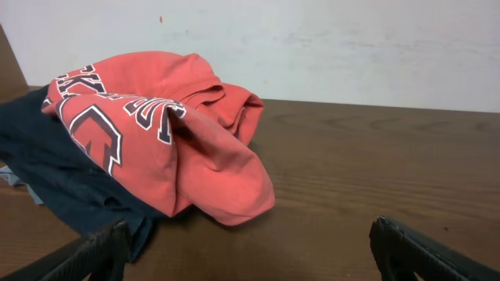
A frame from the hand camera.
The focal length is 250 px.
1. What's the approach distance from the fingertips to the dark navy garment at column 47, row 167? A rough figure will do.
16 centimetres
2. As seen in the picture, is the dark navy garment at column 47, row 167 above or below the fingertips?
above
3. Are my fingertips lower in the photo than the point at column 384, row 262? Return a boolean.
false
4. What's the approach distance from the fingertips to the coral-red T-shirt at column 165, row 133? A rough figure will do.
11 centimetres
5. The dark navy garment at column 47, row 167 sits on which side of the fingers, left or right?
left
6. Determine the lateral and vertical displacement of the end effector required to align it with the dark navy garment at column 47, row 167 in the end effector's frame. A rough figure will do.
left 22 centimetres / down 7 centimetres
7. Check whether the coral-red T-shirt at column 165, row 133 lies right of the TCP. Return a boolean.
false
